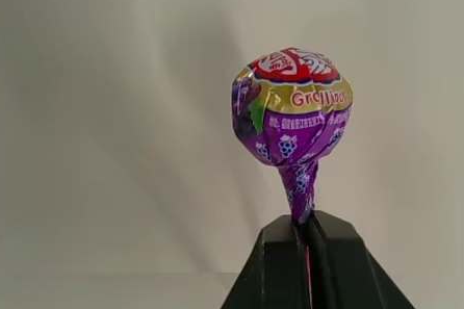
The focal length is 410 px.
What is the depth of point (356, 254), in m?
0.07
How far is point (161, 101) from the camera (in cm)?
12.1
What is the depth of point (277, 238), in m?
0.08
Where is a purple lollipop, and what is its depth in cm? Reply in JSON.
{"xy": [290, 109], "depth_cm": 8.1}
